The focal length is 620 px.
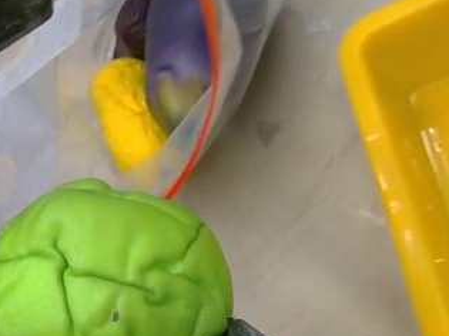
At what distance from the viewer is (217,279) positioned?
132 millimetres

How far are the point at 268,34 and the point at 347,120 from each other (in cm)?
8.7

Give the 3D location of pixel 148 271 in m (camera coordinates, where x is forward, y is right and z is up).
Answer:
(0.122, -0.015, -0.020)

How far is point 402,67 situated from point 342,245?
9.6cm

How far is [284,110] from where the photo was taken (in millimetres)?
391

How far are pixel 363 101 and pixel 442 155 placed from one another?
0.062m

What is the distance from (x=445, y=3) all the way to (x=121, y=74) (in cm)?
19.6

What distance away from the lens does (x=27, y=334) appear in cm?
11.2

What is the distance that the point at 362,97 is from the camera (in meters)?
0.295

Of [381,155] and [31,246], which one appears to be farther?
[381,155]

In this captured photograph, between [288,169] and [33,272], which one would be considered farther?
[288,169]

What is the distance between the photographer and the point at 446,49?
0.318 meters

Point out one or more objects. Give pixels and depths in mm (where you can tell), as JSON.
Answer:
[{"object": "green cabbage", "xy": [97, 322], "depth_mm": 113}, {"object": "yellow squash", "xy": [125, 108], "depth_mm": 391}, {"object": "purple eggplant", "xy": [191, 23]}]

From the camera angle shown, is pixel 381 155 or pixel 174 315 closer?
pixel 174 315

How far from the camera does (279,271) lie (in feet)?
1.172

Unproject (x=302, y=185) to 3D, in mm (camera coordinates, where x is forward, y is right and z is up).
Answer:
(368, 43, -10)

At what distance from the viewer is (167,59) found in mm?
350

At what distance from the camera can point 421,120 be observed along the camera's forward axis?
0.339m
